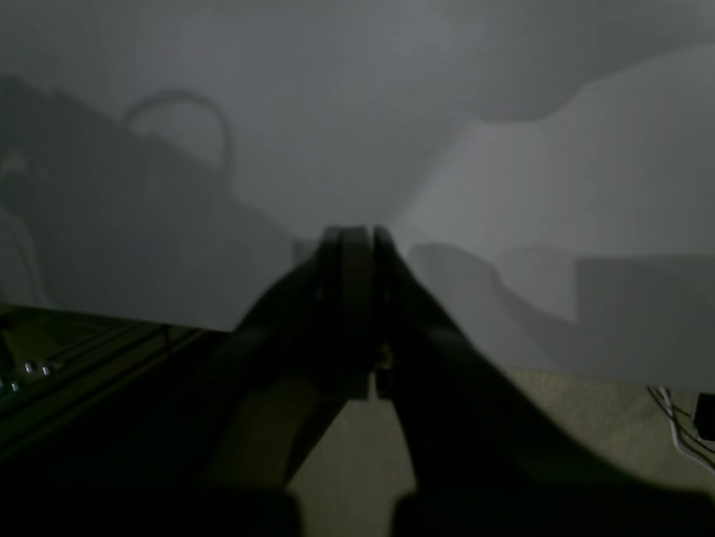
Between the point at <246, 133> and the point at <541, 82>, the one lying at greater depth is the point at <246, 133>.
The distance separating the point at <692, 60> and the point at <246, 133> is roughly 16.3 centimetres.
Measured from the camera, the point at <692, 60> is 11.6 centimetres away.
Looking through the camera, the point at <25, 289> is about 25.6 centimetres away.
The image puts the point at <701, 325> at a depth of 14.0 centimetres.
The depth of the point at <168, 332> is 47.1 centimetres.
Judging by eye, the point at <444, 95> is 14.7 centimetres from the camera.
